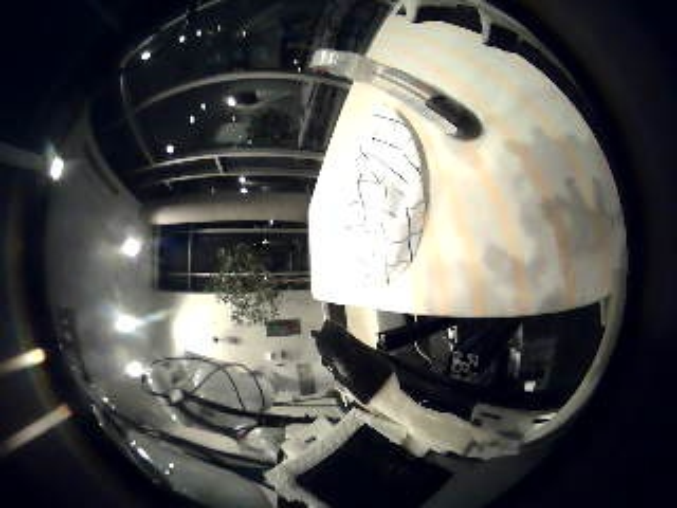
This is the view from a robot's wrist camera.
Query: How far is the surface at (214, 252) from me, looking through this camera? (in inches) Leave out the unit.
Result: 128.7
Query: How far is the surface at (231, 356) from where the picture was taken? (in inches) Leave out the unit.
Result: 95.5
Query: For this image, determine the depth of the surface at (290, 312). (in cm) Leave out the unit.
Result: 316.7
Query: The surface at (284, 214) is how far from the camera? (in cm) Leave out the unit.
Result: 304.5
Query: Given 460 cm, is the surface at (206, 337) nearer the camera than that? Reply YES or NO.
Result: YES
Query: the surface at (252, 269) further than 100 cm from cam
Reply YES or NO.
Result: YES
